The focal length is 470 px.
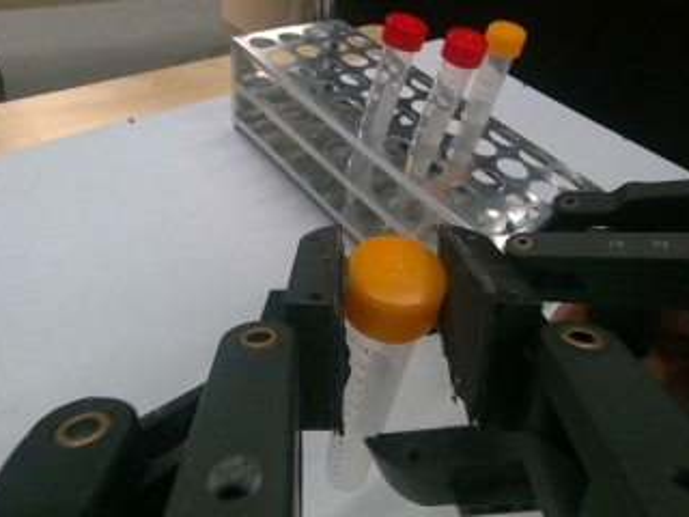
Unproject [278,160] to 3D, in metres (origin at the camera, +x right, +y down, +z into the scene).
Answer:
(-0.048, -0.072, 0.342)

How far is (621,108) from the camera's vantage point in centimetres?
97.4

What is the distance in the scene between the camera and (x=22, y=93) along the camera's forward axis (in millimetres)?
1510

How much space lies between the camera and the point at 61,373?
219mm

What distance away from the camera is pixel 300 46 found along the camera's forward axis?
1.095ft

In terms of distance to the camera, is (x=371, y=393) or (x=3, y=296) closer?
(x=371, y=393)

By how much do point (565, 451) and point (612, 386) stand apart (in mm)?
16

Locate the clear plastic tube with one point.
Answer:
[371, 388]

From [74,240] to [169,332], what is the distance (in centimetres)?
9.0

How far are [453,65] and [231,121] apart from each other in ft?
0.699

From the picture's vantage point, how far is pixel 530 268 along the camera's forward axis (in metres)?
0.132

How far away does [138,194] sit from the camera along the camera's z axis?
30.9cm

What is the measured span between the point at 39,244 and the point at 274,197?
0.145 metres

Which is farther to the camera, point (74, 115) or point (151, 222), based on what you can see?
point (74, 115)

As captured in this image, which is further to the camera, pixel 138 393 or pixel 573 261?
pixel 138 393

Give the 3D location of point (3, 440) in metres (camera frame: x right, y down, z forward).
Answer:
(-0.144, 0.077, 0.195)

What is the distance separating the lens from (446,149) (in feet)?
0.881

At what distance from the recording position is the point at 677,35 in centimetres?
85.4
